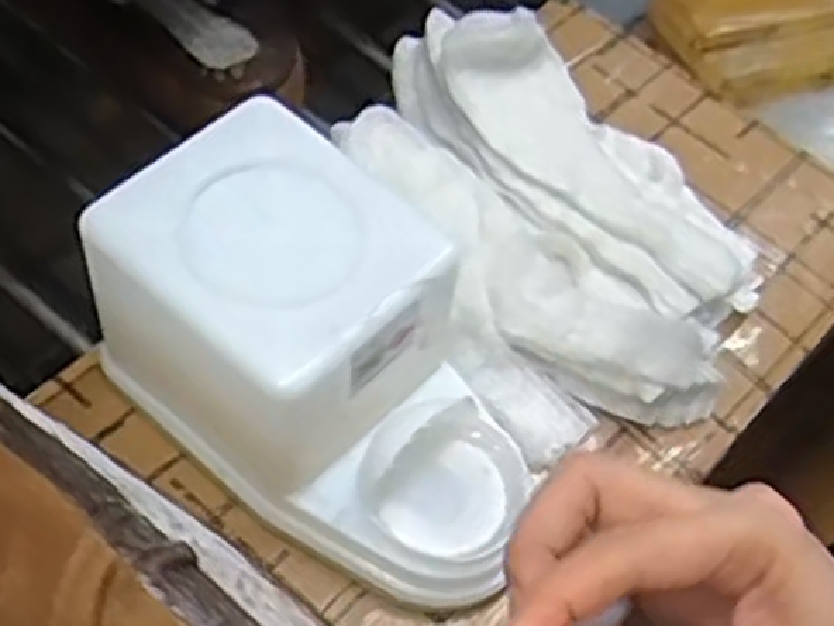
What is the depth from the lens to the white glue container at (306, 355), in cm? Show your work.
Opposite edges: (85, 208), (504, 585)
True span parallel to the image plane ≈ 21.8 cm
Span in the image = √((504 − 85)² + (585 − 208)²) = 564 px
Focal length ≈ 1110 px
Depth = focal length × true span ÷ span in the image = 1110 × 21.8 ÷ 564 = 42.9 cm
